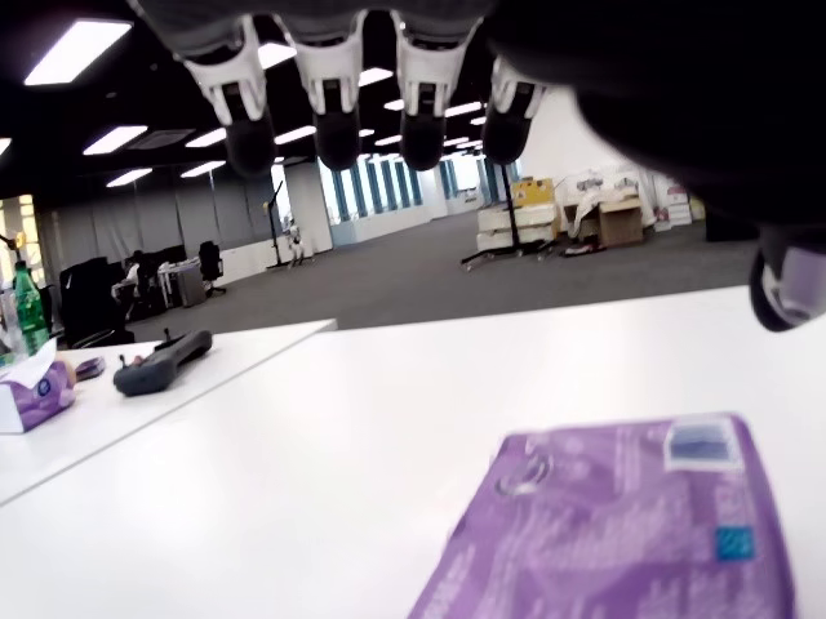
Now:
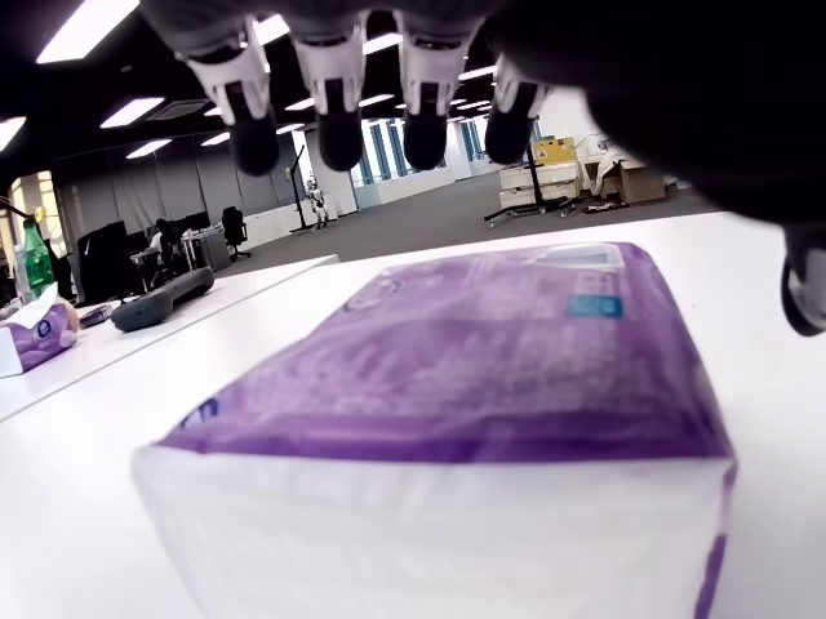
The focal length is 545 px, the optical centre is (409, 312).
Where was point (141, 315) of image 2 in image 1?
[145, 382]
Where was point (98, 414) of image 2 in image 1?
[128, 506]
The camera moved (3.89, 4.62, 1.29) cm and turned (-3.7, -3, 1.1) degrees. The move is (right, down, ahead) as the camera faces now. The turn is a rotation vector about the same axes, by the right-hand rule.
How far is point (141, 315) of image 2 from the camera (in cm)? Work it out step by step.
In image 1: (145, 382)
Lens distortion: too large to triangulate
Depth ≈ 59.6 cm
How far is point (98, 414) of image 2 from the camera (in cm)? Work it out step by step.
In image 1: (128, 506)
Lens distortion: too large to triangulate
Depth ≈ 31.4 cm
